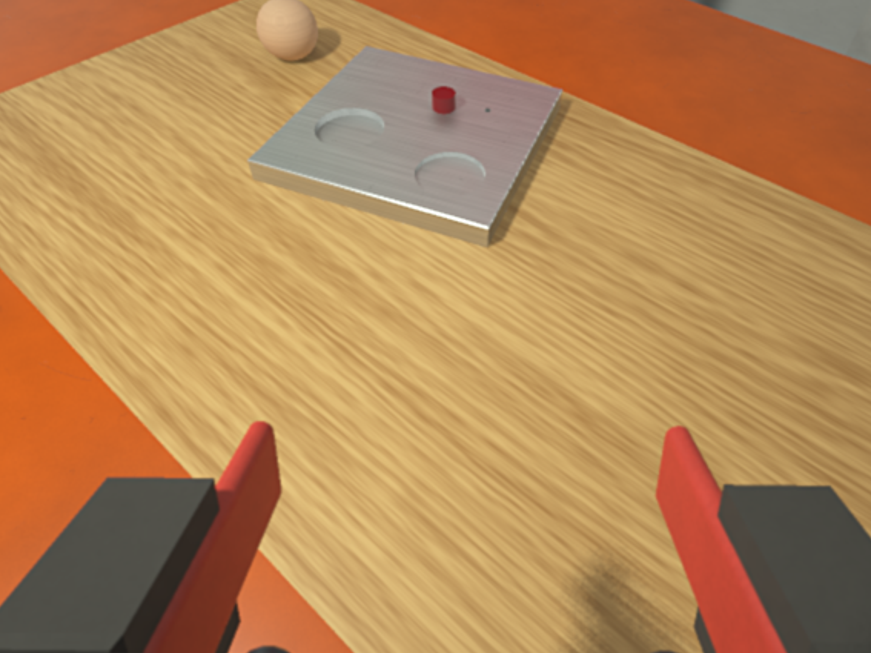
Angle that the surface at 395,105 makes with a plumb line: 90°
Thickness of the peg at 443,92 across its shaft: 1.4 centimetres
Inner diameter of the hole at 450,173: 3.7 centimetres
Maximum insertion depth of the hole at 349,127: 0.5 centimetres
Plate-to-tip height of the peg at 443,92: 1.0 centimetres
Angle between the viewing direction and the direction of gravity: 37°
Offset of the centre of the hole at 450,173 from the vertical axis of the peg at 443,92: 6.2 centimetres
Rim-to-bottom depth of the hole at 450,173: 0.3 centimetres
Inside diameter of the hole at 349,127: 3.9 centimetres
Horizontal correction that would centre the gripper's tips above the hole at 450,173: 20.6 centimetres
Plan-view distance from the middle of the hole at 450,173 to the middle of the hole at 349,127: 7.1 centimetres
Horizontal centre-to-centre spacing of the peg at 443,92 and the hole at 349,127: 5.8 centimetres
